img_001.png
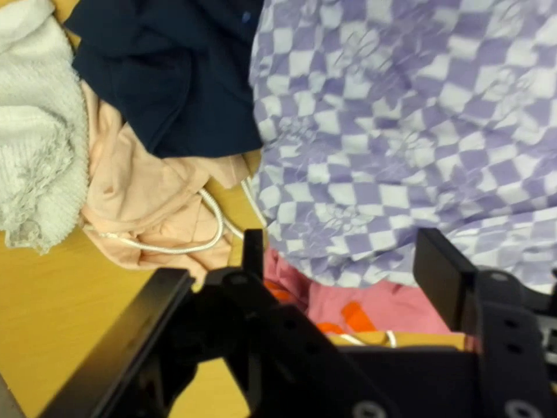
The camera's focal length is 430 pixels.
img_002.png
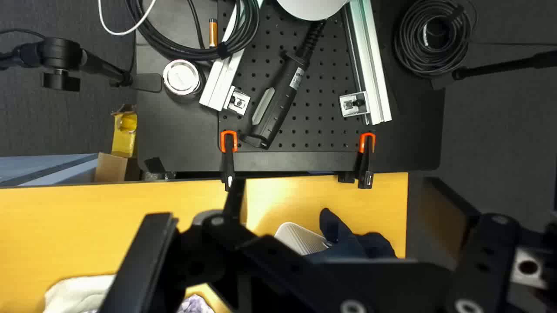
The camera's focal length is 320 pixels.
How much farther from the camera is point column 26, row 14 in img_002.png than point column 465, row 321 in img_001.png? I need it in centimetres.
116.1
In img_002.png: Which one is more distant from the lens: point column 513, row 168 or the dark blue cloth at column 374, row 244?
point column 513, row 168
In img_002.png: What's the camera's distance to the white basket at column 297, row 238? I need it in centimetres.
71.5
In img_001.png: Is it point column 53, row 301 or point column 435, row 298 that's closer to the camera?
point column 435, row 298
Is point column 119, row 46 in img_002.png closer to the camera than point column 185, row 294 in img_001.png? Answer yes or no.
No
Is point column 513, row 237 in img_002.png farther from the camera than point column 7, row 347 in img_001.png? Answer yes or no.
No
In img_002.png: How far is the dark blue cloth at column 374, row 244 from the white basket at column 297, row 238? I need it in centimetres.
18.1
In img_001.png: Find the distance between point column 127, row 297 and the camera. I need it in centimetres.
48.9
